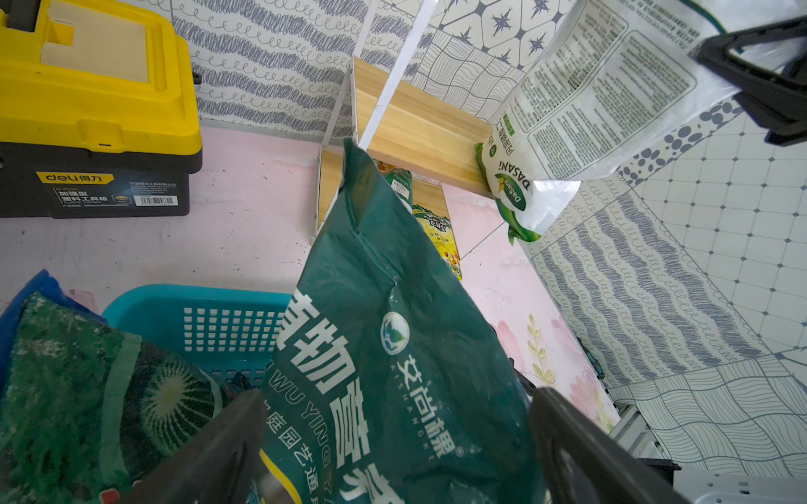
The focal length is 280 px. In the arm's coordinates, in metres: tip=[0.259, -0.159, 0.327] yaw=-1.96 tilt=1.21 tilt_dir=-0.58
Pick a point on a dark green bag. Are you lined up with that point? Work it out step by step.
Dark green bag: at (393, 349)
Going straight down, the gripper lands at: (335, 439)
Gap right in the picture: about 0.007 m
Gap up in the picture: about 0.026 m
Picture right, in the arm's axes = (cos(yaw), sin(yaw)) = (cos(-1.96), sin(-1.96)) = (-0.379, -0.925)
Picture up, in the arm's axes = (-sin(yaw), cos(yaw)) = (0.925, -0.379)
Move = gap right * picture right + gap up * picture up = 0.007 * (-0.379, -0.925) + 0.026 * (0.925, -0.379) = (0.021, -0.016) m
Goal = tip + move = (0.259, -0.159) + (0.021, -0.016) = (0.280, -0.175) m
Length of the move = sqrt(0.021^2 + (-0.016)^2) = 0.026 m
Lined up (within 0.02 m)? 0.026 >= 0.02, so no
